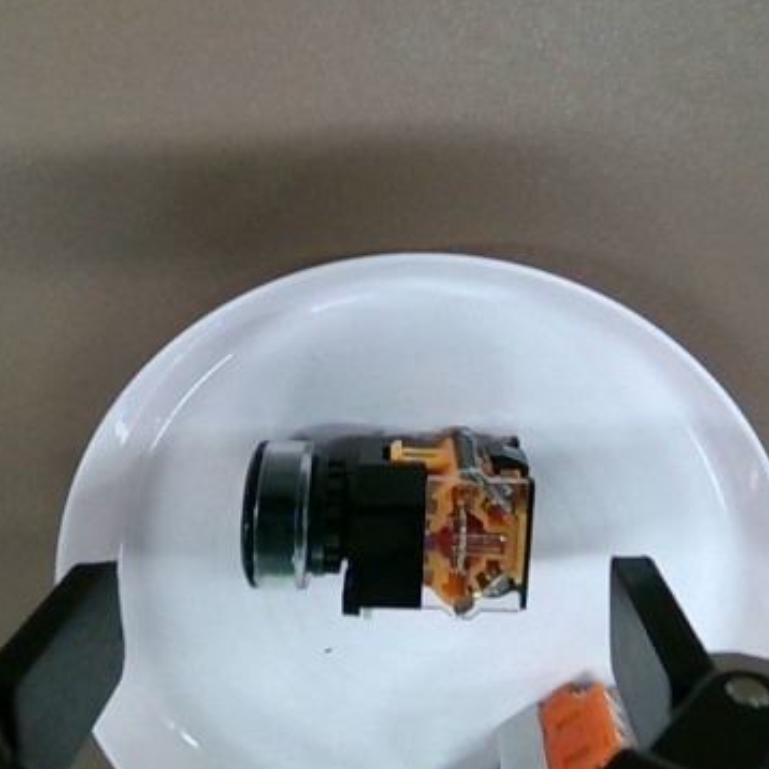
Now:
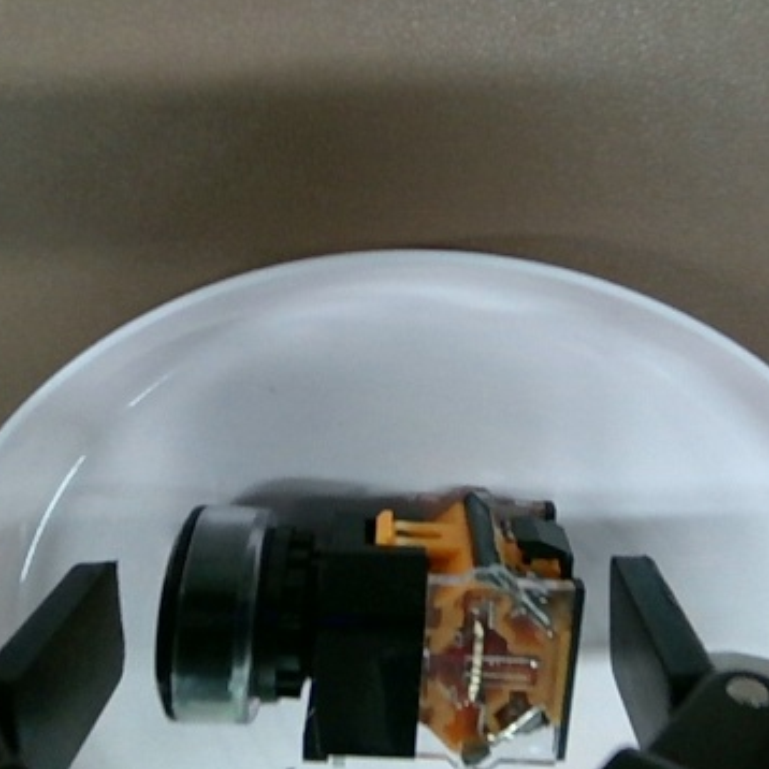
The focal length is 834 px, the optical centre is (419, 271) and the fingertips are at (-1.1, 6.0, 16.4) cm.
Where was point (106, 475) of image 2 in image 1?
[194, 424]
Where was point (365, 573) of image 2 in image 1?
[384, 479]
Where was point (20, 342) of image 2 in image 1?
[130, 331]
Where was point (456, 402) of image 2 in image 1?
[446, 362]
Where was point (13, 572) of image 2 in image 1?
[130, 495]
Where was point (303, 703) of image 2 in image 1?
[342, 576]
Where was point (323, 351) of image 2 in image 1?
[350, 327]
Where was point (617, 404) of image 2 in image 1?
[560, 361]
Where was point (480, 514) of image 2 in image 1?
[464, 443]
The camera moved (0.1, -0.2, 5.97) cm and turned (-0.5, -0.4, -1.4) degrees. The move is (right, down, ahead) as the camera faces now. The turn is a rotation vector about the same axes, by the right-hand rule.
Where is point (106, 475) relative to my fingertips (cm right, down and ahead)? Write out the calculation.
Same point in image 1: (194, 424)
Lens distortion: small
Corrected for the turn = (194, 424) rotated by (0.5, 0.4, 1.4) degrees = (197, 411)
Disparity in x = 197 − 106 = 91 px
Pixels from centre = 197 − 419 = -222 px
Depth = (focal length × move right − pixels from centre × move ahead) ÷ disparity = (834 × 0.1 − (-222) × 5.97) ÷ 91 = (83.4 − (-1325.34)) ÷ 91 = 1408.74 ÷ 91 = 15.5 cm
Right of the camera = (x − centre x) × depth ÷ focal length = (106 − 419) × 15.5 ÷ 834 = -5.8 cm
Down from the camera = (y − centre y) × depth ÷ focal length = (475 − 271) × 15.5 ÷ 834 = 3.8 cm
Offset = (right, down, depth) − fingertips = (-5.8, 3.8, 15.5) − (-1.1, 6.0, 16.4) = (-4.7, -2.2, -0.9) cm
Would closing now pinch that exact spot? no
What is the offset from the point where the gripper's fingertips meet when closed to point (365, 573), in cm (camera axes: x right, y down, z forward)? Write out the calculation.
Same point in image 1: (384, 479)
Lens distortion: small
Corrected for the turn = (384, 479) rotated by (0.5, 0.4, 1.4) degrees = (385, 470)
Disparity in y = 470 − 573 = -103 px
Pixels from centre = 470 − 271 = 199 px
Depth = (focal length × move down − pixels from centre × move ahead) ÷ disparity = (834 × (-0.2) − 199 × 5.97) ÷ (-103) = (-166.8 − 1188.03) ÷ (-103) = -1354.83 ÷ (-103) = 13.2 cm
Right of the camera = (x − centre x) × depth ÷ focal length = (365 − 419) × 13.2 ÷ 834 = -0.9 cm
Down from the camera = (y − centre y) × depth ÷ focal length = (573 − 271) × 13.2 ÷ 834 = 4.8 cm
Offset = (right, down, depth) − fingertips = (-0.9, 4.8, 13.2) − (-1.1, 6.0, 16.4) = (0.2, -1.2, -3.2) cm
Would closing now pinch that exact spot? maybe
